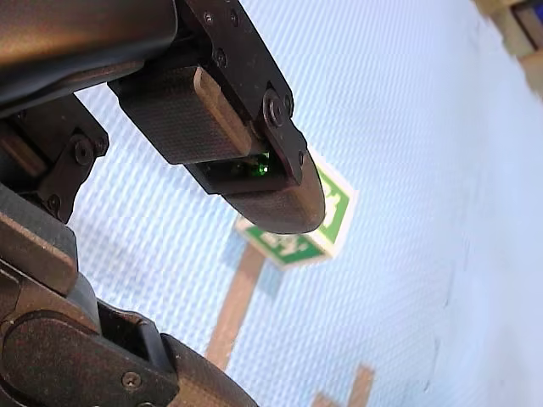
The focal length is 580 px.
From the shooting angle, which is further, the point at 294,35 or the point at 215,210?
the point at 294,35

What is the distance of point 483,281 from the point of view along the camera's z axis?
1.198ft

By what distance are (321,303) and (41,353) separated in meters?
0.204

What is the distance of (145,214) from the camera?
22.0 centimetres

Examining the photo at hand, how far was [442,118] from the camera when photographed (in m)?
0.371

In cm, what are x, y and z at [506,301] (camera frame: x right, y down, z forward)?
(20.6, 5.3, 38.3)

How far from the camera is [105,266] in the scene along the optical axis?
20.6 cm

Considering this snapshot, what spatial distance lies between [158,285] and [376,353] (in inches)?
5.12

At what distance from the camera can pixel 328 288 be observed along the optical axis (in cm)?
27.3

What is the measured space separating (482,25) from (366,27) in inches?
8.10

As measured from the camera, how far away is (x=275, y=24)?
0.285 metres

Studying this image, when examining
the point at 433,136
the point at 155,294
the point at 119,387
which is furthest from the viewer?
the point at 433,136

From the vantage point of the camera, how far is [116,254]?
0.209 metres

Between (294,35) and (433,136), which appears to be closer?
(294,35)

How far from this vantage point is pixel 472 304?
1.155ft

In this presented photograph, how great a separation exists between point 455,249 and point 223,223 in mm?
184

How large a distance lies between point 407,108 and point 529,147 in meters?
0.202

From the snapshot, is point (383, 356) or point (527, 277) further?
point (527, 277)

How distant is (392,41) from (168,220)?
0.720ft

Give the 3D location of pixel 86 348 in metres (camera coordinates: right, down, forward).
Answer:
(-0.021, 0.017, 0.079)

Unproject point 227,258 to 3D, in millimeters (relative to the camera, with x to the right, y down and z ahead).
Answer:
(-2, 11, 240)

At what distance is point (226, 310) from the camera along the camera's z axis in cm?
23.5

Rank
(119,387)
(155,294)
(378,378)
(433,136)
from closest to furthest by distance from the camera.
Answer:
(119,387)
(155,294)
(378,378)
(433,136)
